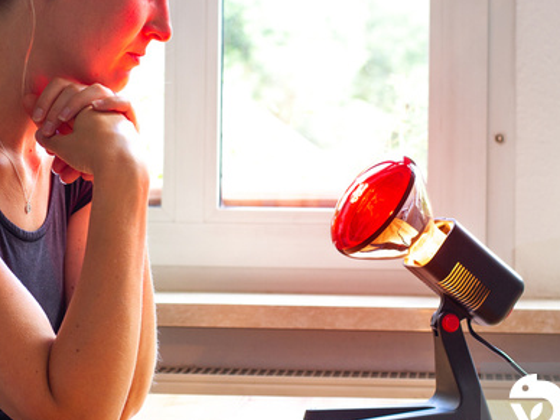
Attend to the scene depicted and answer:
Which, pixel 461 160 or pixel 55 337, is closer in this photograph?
pixel 55 337

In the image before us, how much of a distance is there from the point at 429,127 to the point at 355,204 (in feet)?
3.27

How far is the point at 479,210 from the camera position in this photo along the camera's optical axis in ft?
6.68

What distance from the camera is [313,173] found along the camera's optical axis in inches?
83.0

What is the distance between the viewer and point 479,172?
6.67 feet

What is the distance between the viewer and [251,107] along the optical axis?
212 cm

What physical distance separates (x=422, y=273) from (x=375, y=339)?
0.82 metres

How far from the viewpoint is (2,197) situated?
115 cm

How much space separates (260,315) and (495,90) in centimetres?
70

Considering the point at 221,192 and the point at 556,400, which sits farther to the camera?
the point at 221,192

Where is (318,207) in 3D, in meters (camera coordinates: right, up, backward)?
(0.08, 0.01, -2.12)

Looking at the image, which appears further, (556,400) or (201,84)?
(201,84)

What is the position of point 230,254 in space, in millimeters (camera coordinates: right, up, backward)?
(-111, -99, -2115)

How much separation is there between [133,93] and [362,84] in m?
0.52

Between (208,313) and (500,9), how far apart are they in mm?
888

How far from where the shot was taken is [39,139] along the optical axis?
1137mm

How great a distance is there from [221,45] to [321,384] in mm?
778

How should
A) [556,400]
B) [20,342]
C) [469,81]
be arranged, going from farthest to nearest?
1. [469,81]
2. [556,400]
3. [20,342]

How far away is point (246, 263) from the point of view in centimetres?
211

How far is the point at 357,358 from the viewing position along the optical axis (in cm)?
194

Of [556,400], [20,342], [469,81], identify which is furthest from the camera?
[469,81]

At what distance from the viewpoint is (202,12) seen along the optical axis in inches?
82.8

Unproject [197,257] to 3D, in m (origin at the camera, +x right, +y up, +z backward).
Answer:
(-0.18, -0.11, -2.12)
